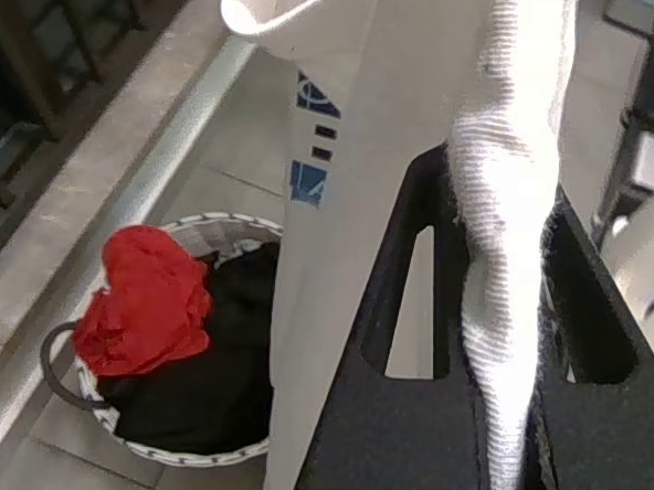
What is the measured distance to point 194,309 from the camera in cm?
98.6

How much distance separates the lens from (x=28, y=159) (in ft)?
3.644

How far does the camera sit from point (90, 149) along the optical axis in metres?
1.165

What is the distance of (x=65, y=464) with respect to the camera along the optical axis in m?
1.255

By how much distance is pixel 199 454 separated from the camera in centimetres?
99.3

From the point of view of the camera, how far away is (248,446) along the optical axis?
3.249ft

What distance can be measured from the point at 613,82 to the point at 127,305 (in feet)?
3.744

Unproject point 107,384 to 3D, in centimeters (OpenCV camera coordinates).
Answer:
(-28.4, 18.2, 100.1)

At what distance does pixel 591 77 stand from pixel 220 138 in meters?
0.818

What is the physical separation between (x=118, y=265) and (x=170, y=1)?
0.511 meters

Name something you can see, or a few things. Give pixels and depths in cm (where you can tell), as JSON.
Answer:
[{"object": "cloth", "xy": [413, 12]}, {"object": "laundry basket", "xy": [192, 454], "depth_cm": 99.4}]

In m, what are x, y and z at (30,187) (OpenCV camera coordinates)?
(-0.422, -0.086, 1.087)

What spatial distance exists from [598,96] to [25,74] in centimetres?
111.9

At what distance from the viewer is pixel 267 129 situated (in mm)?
1480

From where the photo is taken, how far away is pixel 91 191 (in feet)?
3.733
